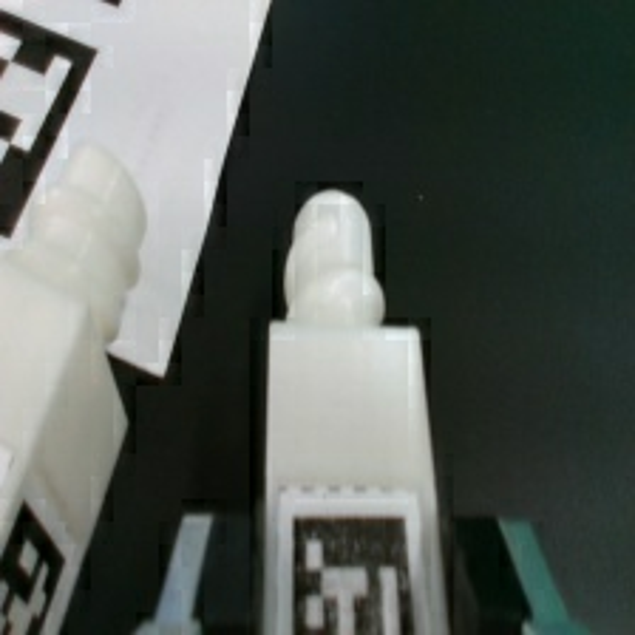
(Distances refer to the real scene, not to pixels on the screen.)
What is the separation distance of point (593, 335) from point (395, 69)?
0.082 m

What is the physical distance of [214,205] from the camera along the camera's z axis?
13.6cm

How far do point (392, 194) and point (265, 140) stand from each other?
4.3 centimetres

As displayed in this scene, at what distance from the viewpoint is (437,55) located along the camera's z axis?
6.69 inches

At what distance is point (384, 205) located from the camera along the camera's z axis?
14.3cm

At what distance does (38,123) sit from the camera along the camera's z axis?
0.139 m

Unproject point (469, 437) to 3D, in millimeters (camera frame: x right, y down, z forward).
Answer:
(39, 19, 119)

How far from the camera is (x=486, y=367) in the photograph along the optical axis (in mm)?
127

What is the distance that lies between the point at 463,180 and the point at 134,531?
115 millimetres

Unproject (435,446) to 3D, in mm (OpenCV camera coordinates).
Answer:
(30, 20, 118)

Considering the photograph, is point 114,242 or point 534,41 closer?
point 114,242

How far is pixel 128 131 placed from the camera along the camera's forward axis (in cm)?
14.1

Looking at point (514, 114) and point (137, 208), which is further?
point (514, 114)

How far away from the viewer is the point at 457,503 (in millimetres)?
113

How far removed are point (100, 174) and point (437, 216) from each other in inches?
3.81

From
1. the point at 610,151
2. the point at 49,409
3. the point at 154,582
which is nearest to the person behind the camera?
the point at 49,409

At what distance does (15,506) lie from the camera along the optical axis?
2.97 inches

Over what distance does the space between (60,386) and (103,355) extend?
12 mm

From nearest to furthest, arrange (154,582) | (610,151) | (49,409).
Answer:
1. (49,409)
2. (154,582)
3. (610,151)

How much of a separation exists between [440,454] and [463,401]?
1.2cm

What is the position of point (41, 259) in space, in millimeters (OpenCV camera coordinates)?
(-58, -6, 93)

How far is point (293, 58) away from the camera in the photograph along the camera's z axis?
16.1 centimetres

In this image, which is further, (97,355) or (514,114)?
(514,114)
